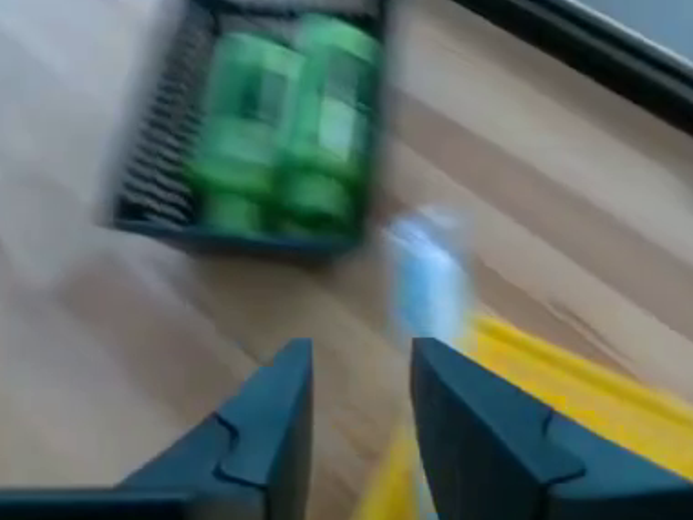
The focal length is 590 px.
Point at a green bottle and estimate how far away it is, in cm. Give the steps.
Pixel: (256, 62)
Edge pixels: (203, 124), (285, 143)
Size in pixels = sqrt((285 - 203)^2 + (143 - 124)^2) = 84 px
Real size: about 4.0 cm
Distance = focal length * real size / size in pixels = 590 * 4.0 / 84 = 28.1 cm
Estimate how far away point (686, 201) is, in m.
0.286
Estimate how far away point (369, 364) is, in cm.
26.6
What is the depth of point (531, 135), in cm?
30.7
